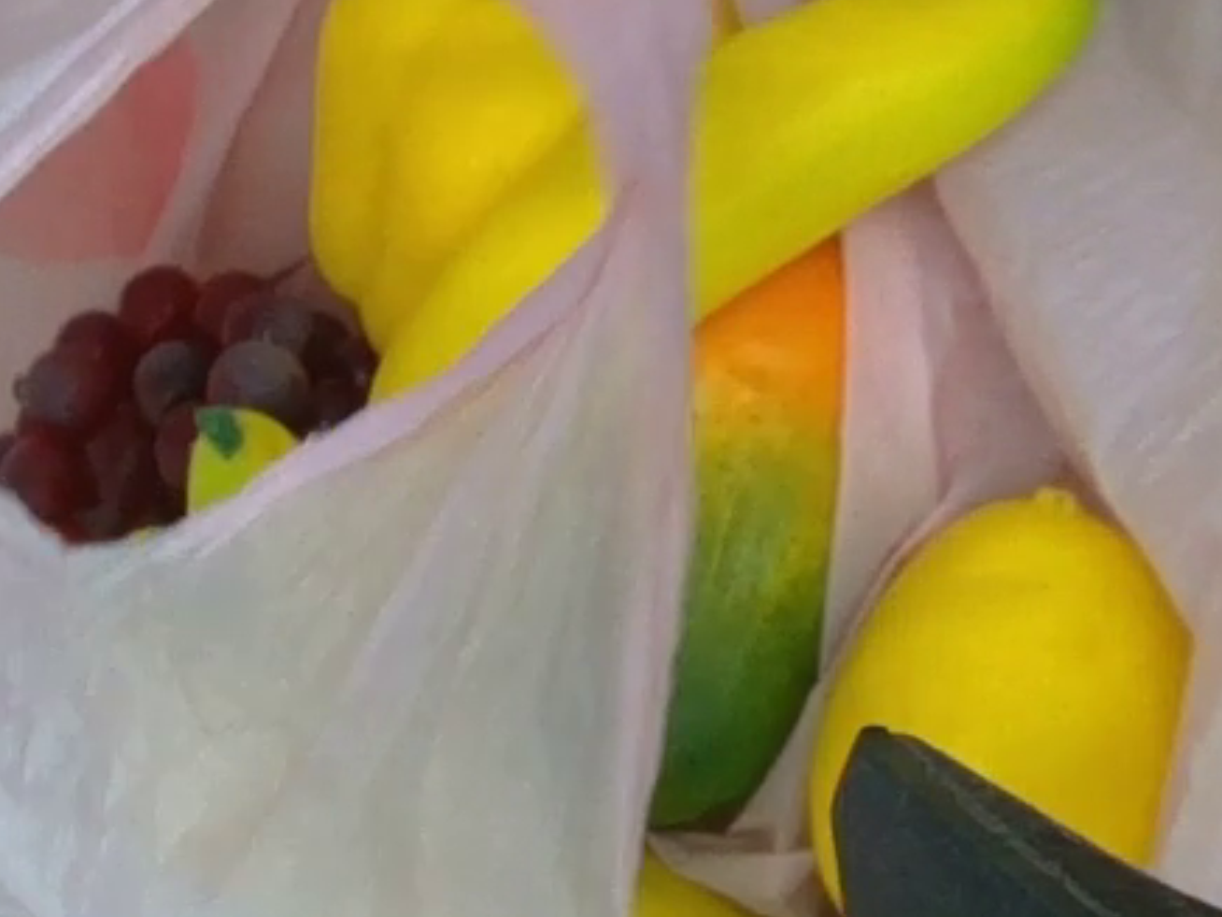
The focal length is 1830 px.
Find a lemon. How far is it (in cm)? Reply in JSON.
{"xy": [1024, 682], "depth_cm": 28.6}
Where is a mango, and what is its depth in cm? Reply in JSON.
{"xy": [749, 553], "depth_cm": 31.6}
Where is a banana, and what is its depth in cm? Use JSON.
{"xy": [833, 91], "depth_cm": 28.7}
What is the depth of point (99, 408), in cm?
40.1
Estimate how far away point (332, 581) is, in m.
0.24
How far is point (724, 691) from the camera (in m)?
0.33
